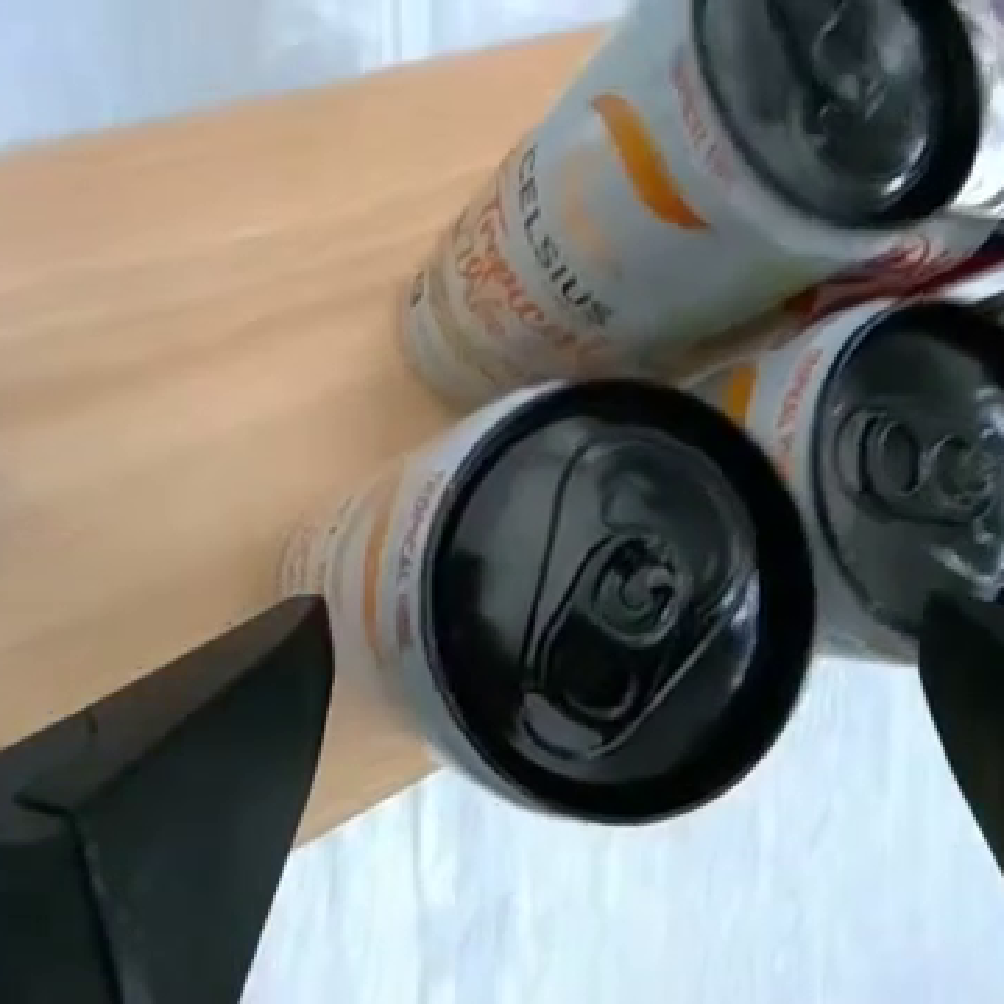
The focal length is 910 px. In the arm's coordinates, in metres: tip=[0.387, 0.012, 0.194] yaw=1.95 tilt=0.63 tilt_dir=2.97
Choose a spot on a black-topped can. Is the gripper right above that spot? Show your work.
Black-topped can: pixel (601, 592)
Going straight down, the gripper lands at: (619, 644)
Offset right in the image ≈ -0.002 m
Offset up in the image ≈ 0.006 m
Image right, in the arm's axes = (cos(yaw), sin(yaw)) = (cos(1.95), sin(1.95)) = (-0.370, 0.929)
Image up, in the arm's axes = (-sin(yaw), cos(yaw)) = (-0.929, -0.370)
Move = offset right * image right + offset up * image up = -0.002 * (-0.370, 0.929) + 0.006 * (-0.929, -0.370) = (-0.005, -0.004) m
Target = tip + move = (0.387, 0.012) + (-0.005, -0.004) = (0.382, 0.008) m
Distance to move = sqrt((-0.005)^2 + (-0.004)^2) = 0.006 m
Lined up (within 0.02 m)? 0.006 < 0.02, so yes
